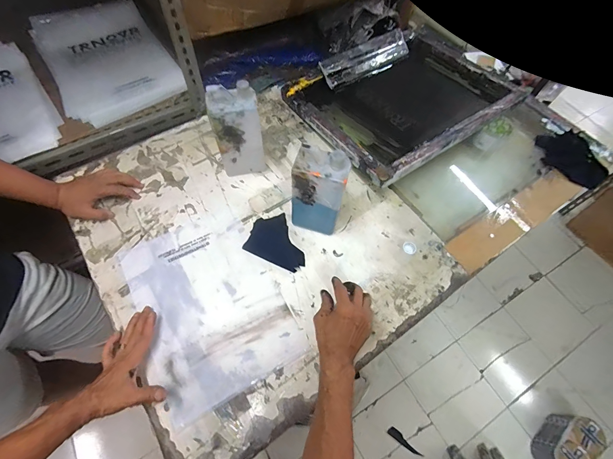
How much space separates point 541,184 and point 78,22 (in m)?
1.268

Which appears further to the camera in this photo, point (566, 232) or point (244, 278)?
point (566, 232)

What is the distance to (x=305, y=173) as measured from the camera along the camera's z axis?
19.32 inches

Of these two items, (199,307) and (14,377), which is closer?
(199,307)

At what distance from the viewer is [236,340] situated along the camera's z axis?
1.778 ft

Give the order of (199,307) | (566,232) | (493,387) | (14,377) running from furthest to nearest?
(566,232) > (493,387) > (14,377) > (199,307)

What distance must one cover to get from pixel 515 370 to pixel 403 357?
450 millimetres

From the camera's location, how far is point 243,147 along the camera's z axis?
2.080 feet

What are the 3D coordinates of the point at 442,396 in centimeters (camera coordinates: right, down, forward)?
(54.0, 66.7, 118.9)

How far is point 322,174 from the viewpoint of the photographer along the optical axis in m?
0.487

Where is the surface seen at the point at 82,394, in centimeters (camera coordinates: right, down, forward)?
(-32.4, 23.9, 43.2)

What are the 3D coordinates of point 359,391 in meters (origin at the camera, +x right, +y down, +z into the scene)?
(0.194, 0.591, 1.085)

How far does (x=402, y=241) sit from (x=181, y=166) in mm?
539

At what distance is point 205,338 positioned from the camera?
544 millimetres

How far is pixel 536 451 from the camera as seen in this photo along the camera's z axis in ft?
3.533

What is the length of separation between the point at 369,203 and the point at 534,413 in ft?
4.105

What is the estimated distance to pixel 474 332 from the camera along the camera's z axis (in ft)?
4.242

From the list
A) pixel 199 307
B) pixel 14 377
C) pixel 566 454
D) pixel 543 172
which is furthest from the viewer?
pixel 566 454

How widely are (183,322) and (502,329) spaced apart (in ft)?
4.404

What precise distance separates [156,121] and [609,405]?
1924 mm

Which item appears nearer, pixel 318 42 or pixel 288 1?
pixel 288 1

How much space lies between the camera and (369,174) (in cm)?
64.5

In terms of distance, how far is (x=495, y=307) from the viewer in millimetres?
1340
